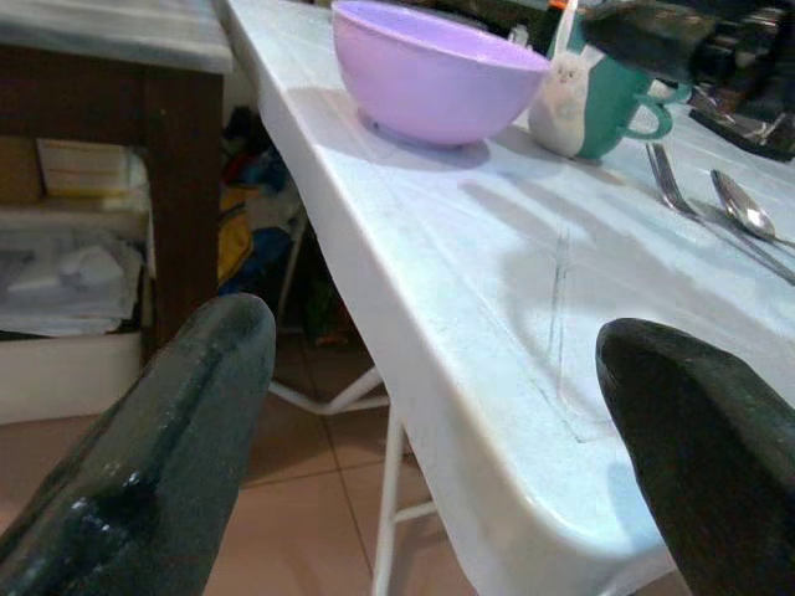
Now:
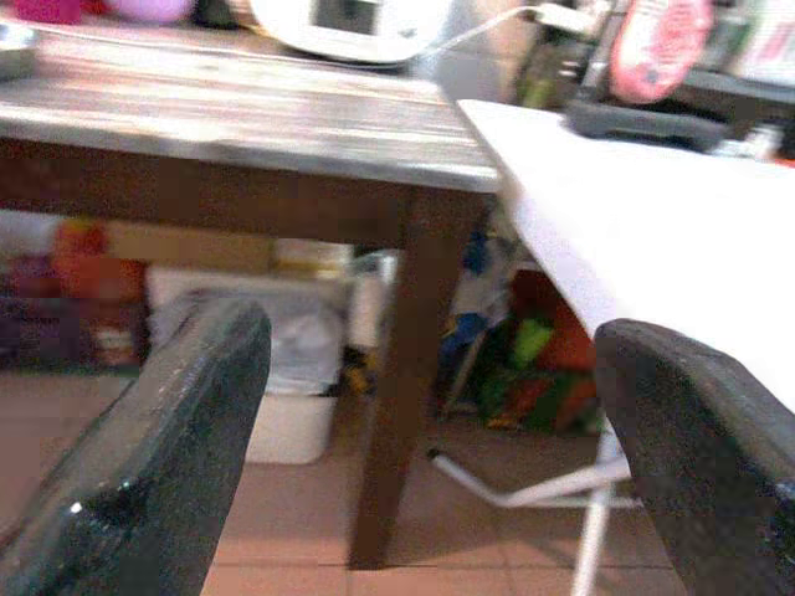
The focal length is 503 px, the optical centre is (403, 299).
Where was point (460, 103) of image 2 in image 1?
out of view
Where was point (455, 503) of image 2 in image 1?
[285, 421]
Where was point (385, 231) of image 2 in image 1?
[117, 123]
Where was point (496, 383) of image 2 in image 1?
[316, 300]
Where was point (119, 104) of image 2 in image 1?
out of view
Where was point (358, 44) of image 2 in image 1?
out of view
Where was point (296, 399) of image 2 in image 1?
[88, 339]
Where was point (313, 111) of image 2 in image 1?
out of view
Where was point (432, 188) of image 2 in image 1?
[161, 69]
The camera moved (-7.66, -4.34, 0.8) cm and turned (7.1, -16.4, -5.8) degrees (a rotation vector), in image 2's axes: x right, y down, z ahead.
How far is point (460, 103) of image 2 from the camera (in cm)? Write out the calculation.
Same point in image 1: out of view, so can't triangulate
Depth ≈ 65.2 cm
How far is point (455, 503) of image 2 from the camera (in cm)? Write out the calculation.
Same point in image 1: (285, 421)
Lens distortion: small
With the camera's turn undone = (285, 421) rotated by (-7.1, 16.4, 5.8) degrees = (414, 479)
Parallax in x = 414 − 455 = -41 px
Pixels from centre = 414 − 403 = 11 px
Depth = (focal length × move right − pixels from centre × move ahead) ÷ parallax = (503 × (-7.66) − 11 × 0.8) ÷ (-41) = (-3852.98 − 8.8) ÷ (-41) = -3861.78 ÷ (-41) = 94.2 cm
